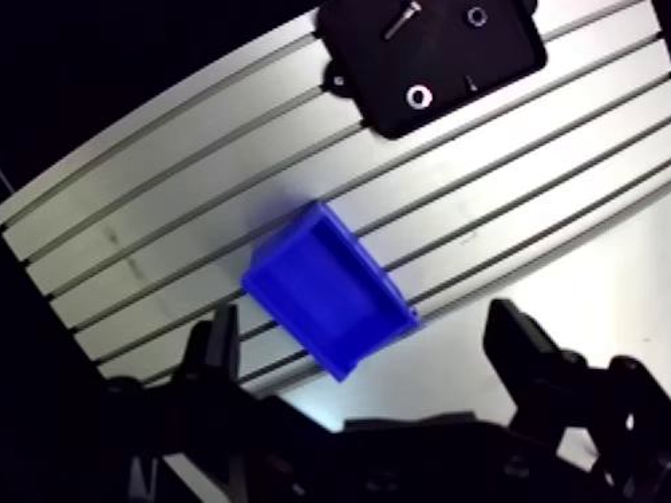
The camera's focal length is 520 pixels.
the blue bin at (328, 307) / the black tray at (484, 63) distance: 31 cm
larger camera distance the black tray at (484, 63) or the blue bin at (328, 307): The blue bin
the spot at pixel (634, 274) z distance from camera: 57 cm
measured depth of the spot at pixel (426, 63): 48 cm
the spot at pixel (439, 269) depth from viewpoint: 56 cm
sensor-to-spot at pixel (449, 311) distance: 57 cm
